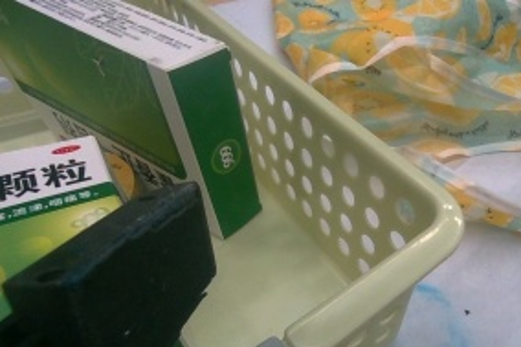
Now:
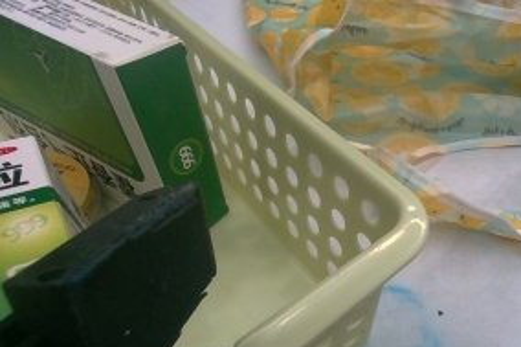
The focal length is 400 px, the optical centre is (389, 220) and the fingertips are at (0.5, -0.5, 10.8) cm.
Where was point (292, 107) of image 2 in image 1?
[329, 108]
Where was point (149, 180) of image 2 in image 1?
[190, 179]
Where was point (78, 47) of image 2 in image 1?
[134, 53]
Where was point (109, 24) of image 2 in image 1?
[160, 31]
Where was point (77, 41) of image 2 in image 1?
[133, 47]
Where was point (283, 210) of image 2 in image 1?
[316, 208]
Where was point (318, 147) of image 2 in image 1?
[354, 147]
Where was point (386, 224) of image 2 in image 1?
[421, 223]
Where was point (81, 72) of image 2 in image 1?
[135, 76]
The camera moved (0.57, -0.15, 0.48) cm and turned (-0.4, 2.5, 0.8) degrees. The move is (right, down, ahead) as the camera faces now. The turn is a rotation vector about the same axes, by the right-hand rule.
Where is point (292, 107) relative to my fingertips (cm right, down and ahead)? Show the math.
Same point in image 1: (329, 108)
Lens distortion: small
Without the rotation = (329, 108) rotated by (0.4, -2.5, -0.8) degrees = (309, 105)
Parallax in x = 309 - 292 = 17 px
Pixels from centre = 309 - 389 = -80 px
Depth = (focal length * move right - pixels from centre * move ahead) / parallax = (400 * 0.57 - (-80) * 0.48) / 17 = (228 - (-38.4)) / 17 = 266.4 / 17 = 15.7 cm
Right of the camera = (x - centre x) * depth / focal length = (292 - 389) * 15.7 / 400 = -3.8 cm
Down from the camera = (y - centre y) * depth / focal length = (107 - 220) * 15.7 / 400 = -4.4 cm
Offset = (right, down, depth) - fingertips = (-3.8, -4.4, 15.7) - (0.5, -0.5, 10.8) = (-4.3, -3.9, 4.9) cm
Between the fingers? no
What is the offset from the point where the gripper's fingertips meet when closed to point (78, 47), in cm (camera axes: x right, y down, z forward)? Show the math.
Same point in image 1: (134, 53)
Lens distortion: small
Without the rotation = (134, 53) rotated by (0.4, -2.5, -0.8) degrees = (105, 48)
Parallax in x = 105 - 78 = 27 px
Pixels from centre = 105 - 389 = -284 px
Depth = (focal length * move right - pixels from centre * move ahead) / parallax = (400 * 0.57 - (-284) * 0.48) / 27 = (228 - (-136.32)) / 27 = 364.32 / 27 = 13.5 cm
Right of the camera = (x - centre x) * depth / focal length = (78 - 389) * 13.5 / 400 = -10.5 cm
Down from the camera = (y - centre y) * depth / focal length = (47 - 220) * 13.5 / 400 = -5.8 cm
Offset = (right, down, depth) - fingertips = (-10.5, -5.8, 13.5) - (0.5, -0.5, 10.8) = (-11.0, -5.3, 2.7) cm
Between the fingers? no
